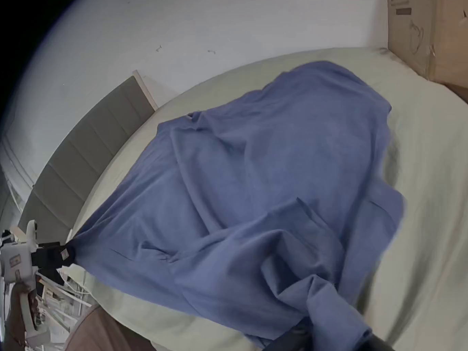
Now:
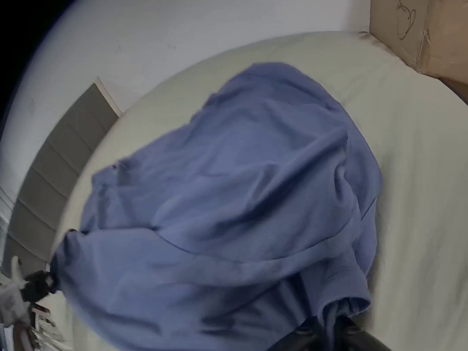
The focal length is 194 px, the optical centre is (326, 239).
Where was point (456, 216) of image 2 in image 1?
[451, 155]
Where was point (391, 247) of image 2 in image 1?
[407, 164]
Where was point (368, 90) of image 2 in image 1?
[388, 89]
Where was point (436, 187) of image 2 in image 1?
[436, 140]
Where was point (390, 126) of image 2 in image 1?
[404, 109]
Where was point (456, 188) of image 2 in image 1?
[451, 143]
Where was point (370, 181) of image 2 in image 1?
[391, 133]
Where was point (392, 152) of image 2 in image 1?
[405, 122]
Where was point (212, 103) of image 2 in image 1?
[268, 89]
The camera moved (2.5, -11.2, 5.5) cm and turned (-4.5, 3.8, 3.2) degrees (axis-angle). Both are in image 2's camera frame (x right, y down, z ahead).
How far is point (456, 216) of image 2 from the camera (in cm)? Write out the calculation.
Match in image 1: (451, 155)
Lens distortion: too large to triangulate
Depth ≈ 14.8 cm
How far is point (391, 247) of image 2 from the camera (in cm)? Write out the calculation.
Match in image 1: (407, 164)
Lens distortion: too large to triangulate
Depth ≈ 14.1 cm
